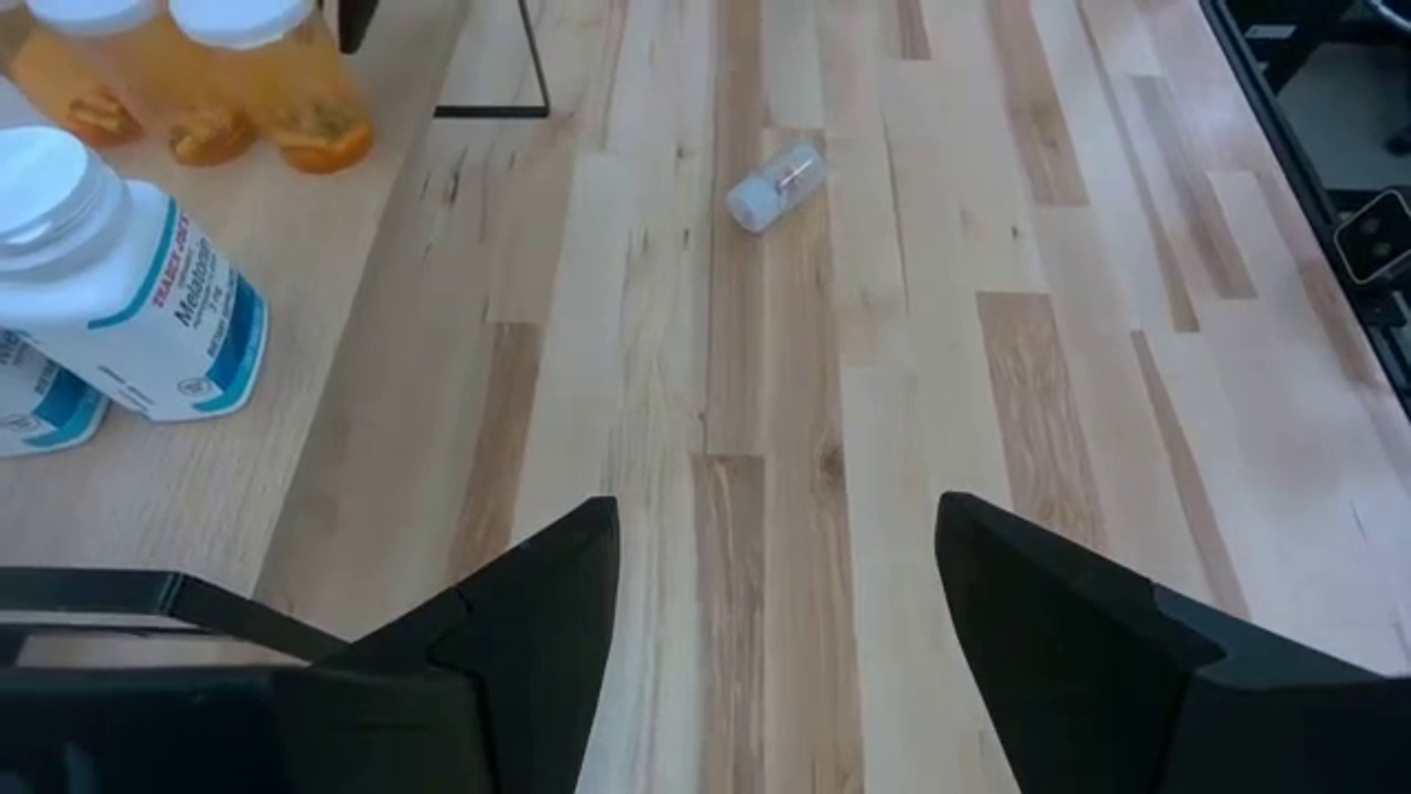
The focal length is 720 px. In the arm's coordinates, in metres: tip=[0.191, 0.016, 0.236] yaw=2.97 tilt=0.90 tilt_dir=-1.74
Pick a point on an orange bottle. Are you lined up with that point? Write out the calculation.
Orange bottle: at (60, 87)
Going straight down, the gripper lands at: (737, 734)
Error right in the picture ≈ -0.267 m
Error up in the picture ≈ 0.212 m
Picture right, in the arm's axes = (cos(yaw), sin(yaw)) = (cos(2.97), sin(2.97)) = (-0.985, 0.171)
Picture up, in the arm's axes = (-sin(yaw), cos(yaw)) = (-0.171, -0.985)
Move = error right × picture right + error up × picture up = -0.267 × (-0.985, 0.171) + 0.212 × (-0.171, -0.985) = (0.227, -0.254) m
Goal = tip + move = (0.191, 0.016) + (0.227, -0.254) = (0.418, -0.238) m
Length of the move = √(0.227² + (-0.254)²) = 0.341 m
Lined up (within 0.02 m)? 0.341 ≥ 0.02, so no
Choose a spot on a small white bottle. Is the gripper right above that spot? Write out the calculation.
Small white bottle: at (777, 186)
Going straight down, the gripper lands at: (737, 734)
Error right in the picture ≈ 0.031 m
Error up in the picture ≈ 0.319 m
Picture right, in the arm's axes = (cos(yaw), sin(yaw)) = (cos(2.97), sin(2.97)) = (-0.985, 0.171)
Picture up, in the arm's axes = (-sin(yaw), cos(yaw)) = (-0.171, -0.985)
Move = error right × picture right + error up × picture up = 0.031 × (-0.985, 0.171) + 0.319 × (-0.171, -0.985) = (-0.085, -0.309) m
Goal = tip + move = (0.191, 0.016) + (-0.085, -0.309) = (0.106, -0.293) m
Length of the move = √((-0.085)² + (-0.309)²) = 0.320 m
Lined up (within 0.02 m)? 0.320 ≥ 0.02, so no
